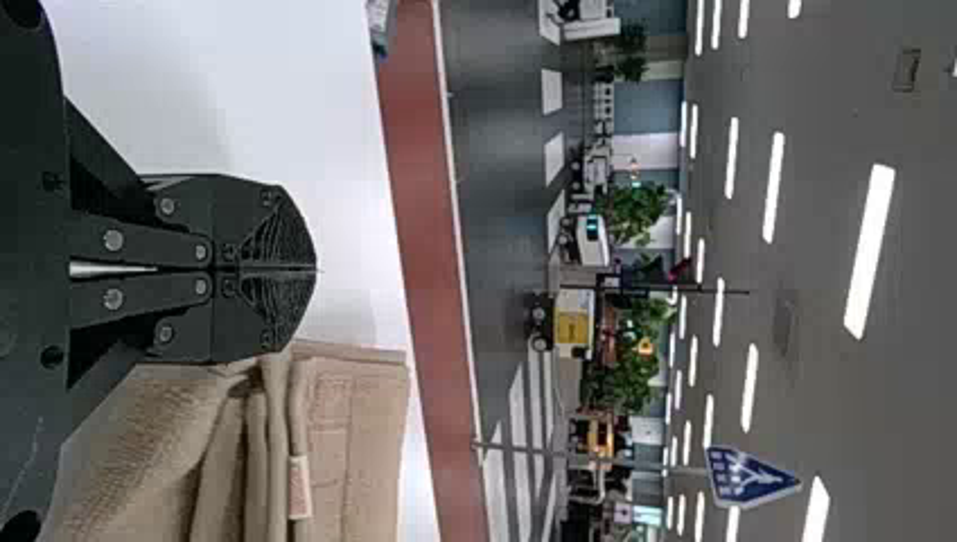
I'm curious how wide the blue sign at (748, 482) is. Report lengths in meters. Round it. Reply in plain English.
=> Width-wise, the blue sign at (748, 482) comes in at 0.48 meters.
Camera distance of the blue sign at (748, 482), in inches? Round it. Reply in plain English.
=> The blue sign at (748, 482) sits 111 inches from the camera.
